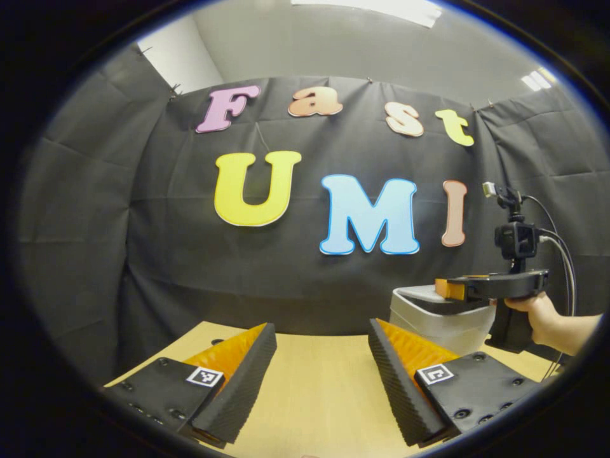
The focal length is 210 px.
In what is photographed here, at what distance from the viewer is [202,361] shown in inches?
3.04

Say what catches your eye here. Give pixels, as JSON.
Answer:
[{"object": "white desktop bin", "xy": [440, 326]}, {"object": "wooden table", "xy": [321, 394]}, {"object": "cable", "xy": [565, 254]}]

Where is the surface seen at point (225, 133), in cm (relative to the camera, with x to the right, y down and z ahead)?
(-38.2, -51.3, 81.5)

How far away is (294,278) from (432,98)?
1455 millimetres

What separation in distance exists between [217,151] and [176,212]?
13.98 inches

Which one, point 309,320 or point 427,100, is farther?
point 427,100

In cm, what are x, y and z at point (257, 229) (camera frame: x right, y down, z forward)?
(-18.1, 0.3, 76.1)

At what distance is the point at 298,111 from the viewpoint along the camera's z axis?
2.717 ft

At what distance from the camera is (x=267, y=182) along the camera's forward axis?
30.85 inches

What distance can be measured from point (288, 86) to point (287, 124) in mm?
346

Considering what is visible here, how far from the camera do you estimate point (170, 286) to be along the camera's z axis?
28.63 inches

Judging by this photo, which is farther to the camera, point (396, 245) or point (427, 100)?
point (427, 100)

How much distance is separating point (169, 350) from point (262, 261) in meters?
0.528

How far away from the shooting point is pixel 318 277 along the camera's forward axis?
0.735m

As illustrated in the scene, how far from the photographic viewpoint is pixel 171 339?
708mm

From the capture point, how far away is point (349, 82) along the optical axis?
86.0cm

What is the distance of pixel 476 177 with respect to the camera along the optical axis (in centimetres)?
78.6
